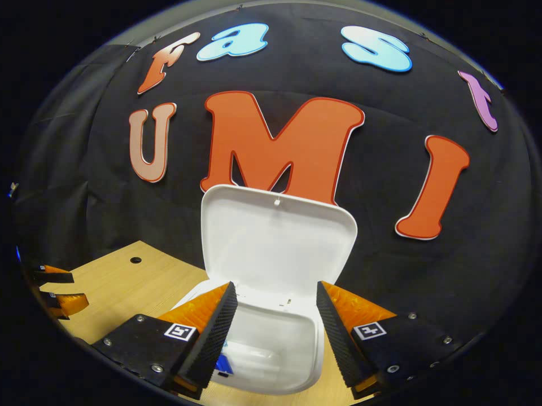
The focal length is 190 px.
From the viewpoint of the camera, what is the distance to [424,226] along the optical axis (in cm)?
31.1

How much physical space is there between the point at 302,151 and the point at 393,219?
0.875ft

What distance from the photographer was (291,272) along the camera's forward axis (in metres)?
0.208

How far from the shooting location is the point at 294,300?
0.728ft

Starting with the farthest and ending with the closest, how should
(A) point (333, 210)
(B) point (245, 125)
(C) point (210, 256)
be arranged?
(B) point (245, 125) > (C) point (210, 256) > (A) point (333, 210)

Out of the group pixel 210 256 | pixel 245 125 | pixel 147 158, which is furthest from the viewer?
pixel 147 158

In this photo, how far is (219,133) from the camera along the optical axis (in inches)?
14.98

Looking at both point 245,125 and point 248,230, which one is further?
point 245,125

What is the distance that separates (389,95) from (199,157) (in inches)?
19.57

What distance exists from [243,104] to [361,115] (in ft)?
0.829

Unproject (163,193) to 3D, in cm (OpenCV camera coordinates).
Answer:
(-35.0, -3.6, 51.3)

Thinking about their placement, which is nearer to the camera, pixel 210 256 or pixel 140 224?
pixel 210 256

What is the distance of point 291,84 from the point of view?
314mm

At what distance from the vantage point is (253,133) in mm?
360

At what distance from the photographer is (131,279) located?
423mm

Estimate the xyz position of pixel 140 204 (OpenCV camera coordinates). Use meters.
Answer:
(-0.505, 0.005, 0.564)

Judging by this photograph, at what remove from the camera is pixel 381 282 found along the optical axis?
402mm

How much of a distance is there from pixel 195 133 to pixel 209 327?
1.543 ft

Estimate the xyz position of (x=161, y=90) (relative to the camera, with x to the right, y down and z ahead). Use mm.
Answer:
(-364, -427, 400)

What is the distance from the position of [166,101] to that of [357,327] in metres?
0.659

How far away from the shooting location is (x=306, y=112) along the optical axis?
1.047 ft

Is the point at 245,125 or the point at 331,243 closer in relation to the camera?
the point at 331,243

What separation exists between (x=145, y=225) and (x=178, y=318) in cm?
68.5
